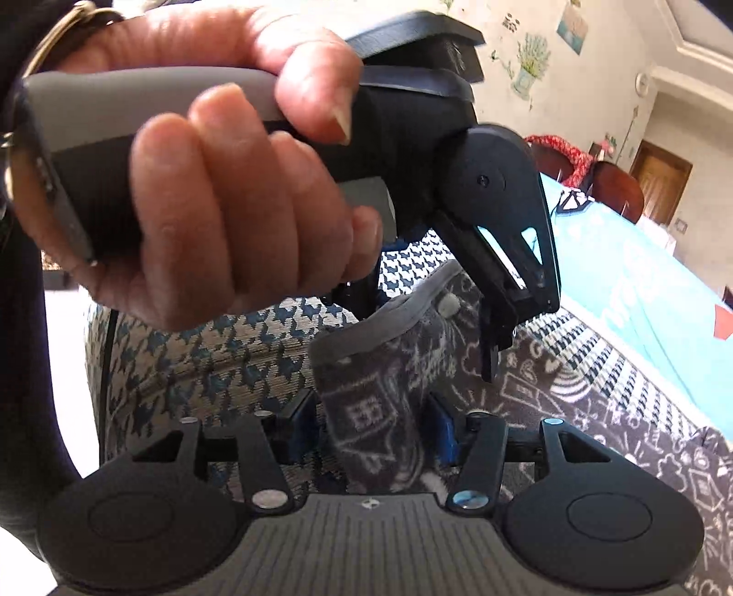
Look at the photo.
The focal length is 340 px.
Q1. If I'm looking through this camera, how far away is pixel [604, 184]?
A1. 119.1 centimeters.

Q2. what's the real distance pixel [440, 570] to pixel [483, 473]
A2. 2.8 centimeters.

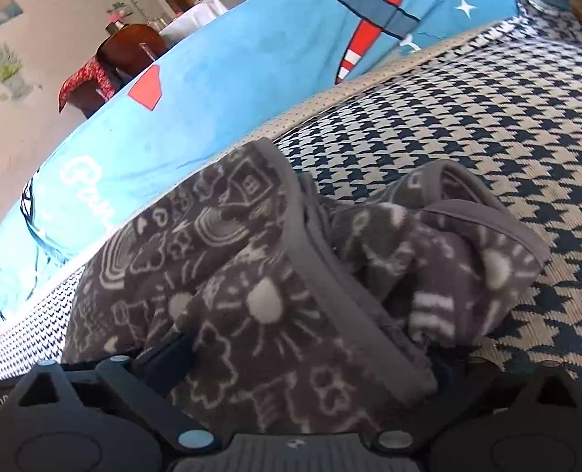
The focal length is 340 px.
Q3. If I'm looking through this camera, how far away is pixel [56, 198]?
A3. 47.2 centimeters.

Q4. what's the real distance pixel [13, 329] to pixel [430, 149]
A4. 84.1 centimeters.

